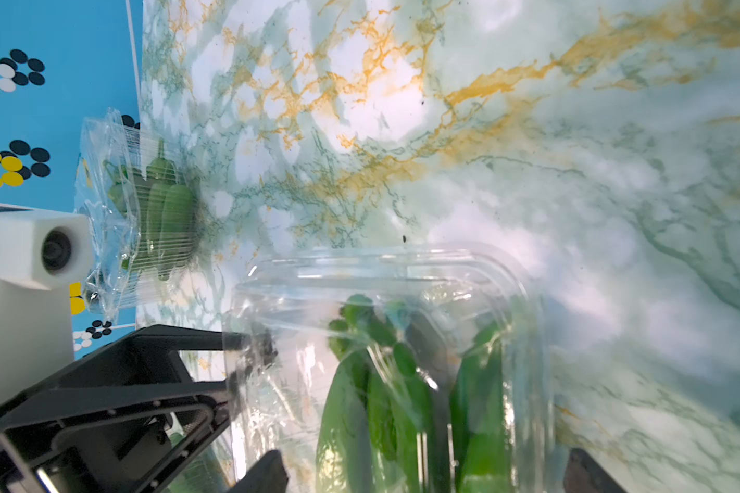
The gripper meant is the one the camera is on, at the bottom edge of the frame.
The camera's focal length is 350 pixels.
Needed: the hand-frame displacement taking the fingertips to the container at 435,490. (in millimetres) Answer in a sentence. It needs 7 mm to the right, 18 mm down and 6 mm forward.
